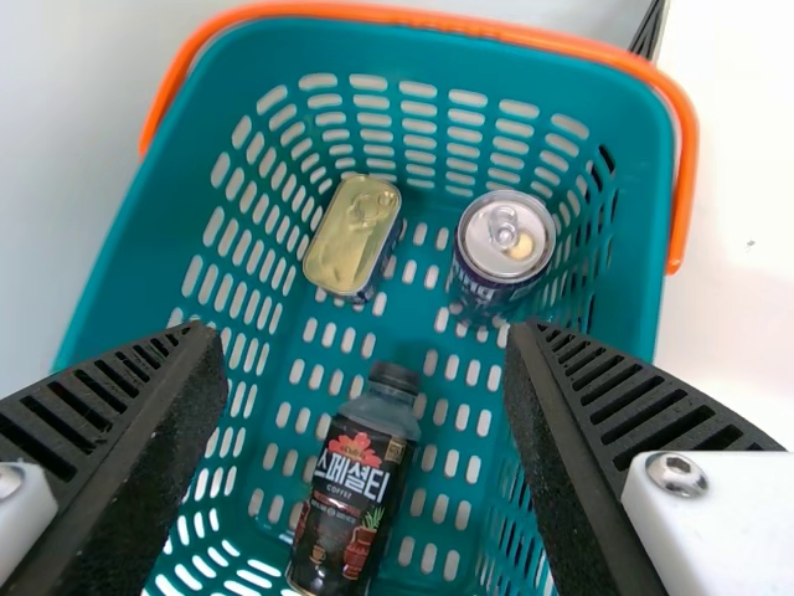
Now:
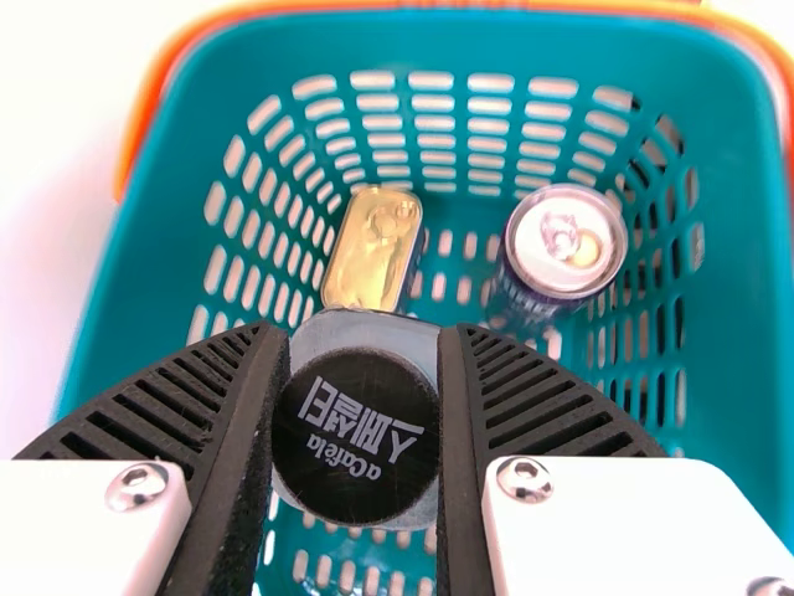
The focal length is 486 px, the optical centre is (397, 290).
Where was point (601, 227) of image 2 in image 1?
[537, 228]
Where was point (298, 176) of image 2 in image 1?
[295, 158]
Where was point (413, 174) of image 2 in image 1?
[398, 169]
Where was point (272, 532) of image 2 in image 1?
[234, 467]
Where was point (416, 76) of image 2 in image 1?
[405, 84]
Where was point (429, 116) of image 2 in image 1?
[415, 119]
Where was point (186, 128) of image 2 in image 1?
[204, 103]
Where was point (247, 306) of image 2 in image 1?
[237, 263]
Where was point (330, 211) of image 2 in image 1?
[320, 192]
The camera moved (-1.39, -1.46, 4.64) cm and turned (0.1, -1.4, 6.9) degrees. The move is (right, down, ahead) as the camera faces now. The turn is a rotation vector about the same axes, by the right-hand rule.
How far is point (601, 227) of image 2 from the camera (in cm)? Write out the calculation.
Match in image 1: (537, 228)
Lens distortion: small
Corrected for the turn = (537, 228) rotated by (-0.1, 1.4, -6.9) degrees = (541, 211)
Parallax in x = 541 − 601 = -60 px
Pixels from centre = 541 − 397 = 144 px
Depth = (focal length × move right − pixels from centre × move ahead) ÷ parallax = (486 × (-1.39) − 144 × 4.64) ÷ (-60) = (-675.54 − 668.16) ÷ (-60) = -1343.7 ÷ (-60) = 22.4 cm
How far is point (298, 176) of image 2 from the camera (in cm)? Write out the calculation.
Match in image 1: (295, 158)
Lens distortion: small
Corrected for the turn = (295, 158) rotated by (-0.1, 1.4, -6.9) degrees = (292, 172)
Parallax in x = 292 − 298 = -6 px, too small to triangulate
Estimated depth ≈ 33.6 cm
